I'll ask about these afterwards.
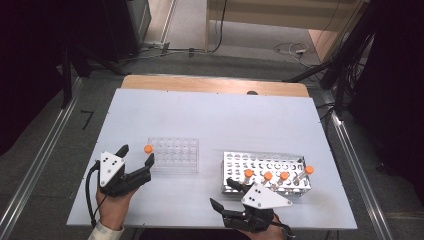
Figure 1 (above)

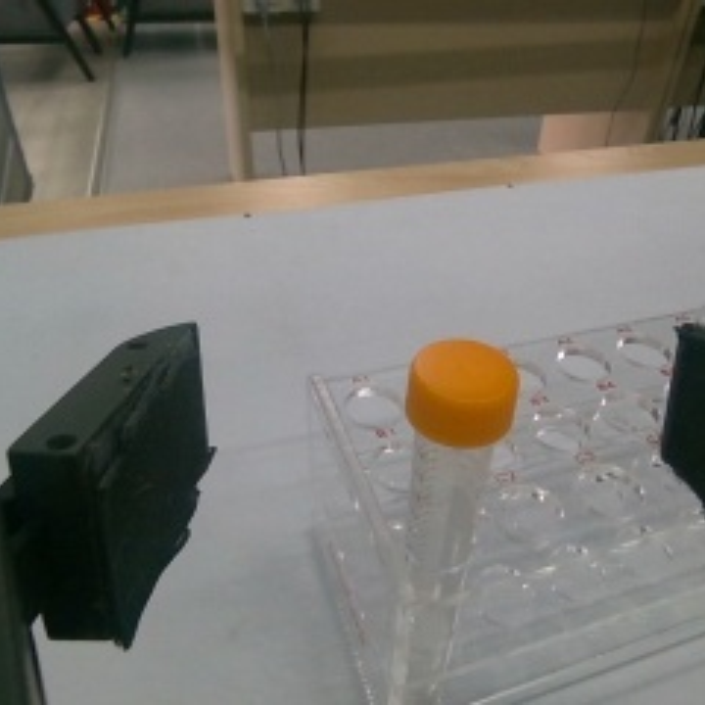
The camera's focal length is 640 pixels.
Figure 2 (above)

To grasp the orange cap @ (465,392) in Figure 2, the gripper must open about 0.02 m.
